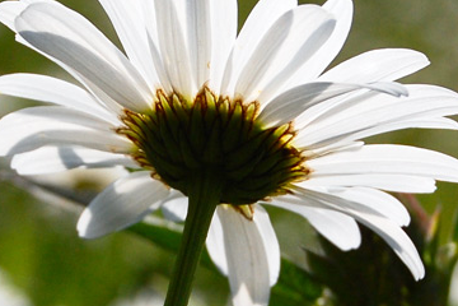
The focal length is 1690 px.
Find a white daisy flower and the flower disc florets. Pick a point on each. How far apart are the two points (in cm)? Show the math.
White daisy flower: at (222, 114), depth: about 18.9 cm
Flower disc florets: at (214, 147), depth: about 18.7 cm
Gap in the image plane: about 0.4 cm
Depth gap = 18.9 - 18.7 = 0.2 cm
Total distance = sqrt(gap in the image plane^2 + depth gap^2) = sqrt(0.4^2 + 0.2^2) = 0.4 cm
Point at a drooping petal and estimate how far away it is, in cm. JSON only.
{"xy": [48, 131], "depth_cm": 17.9}
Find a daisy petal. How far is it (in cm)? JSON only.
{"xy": [83, 54], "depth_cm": 17.5}
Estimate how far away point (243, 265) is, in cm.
18.8
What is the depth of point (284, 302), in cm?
19.8
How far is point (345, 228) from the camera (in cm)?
18.8
